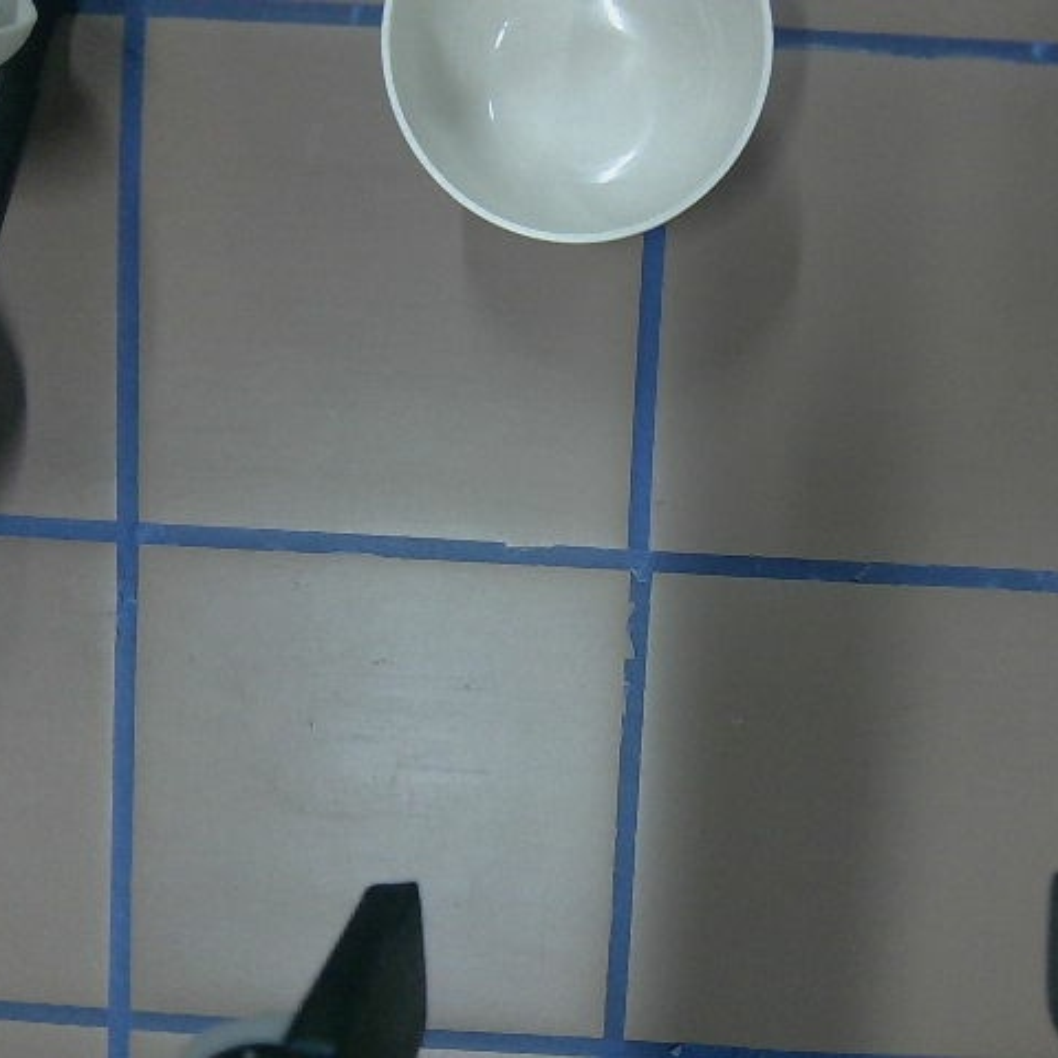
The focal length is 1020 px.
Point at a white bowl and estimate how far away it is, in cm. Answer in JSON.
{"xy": [576, 100], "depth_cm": 45.3}
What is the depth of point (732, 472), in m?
0.477
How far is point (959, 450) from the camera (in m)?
0.475
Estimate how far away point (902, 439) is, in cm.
47.5
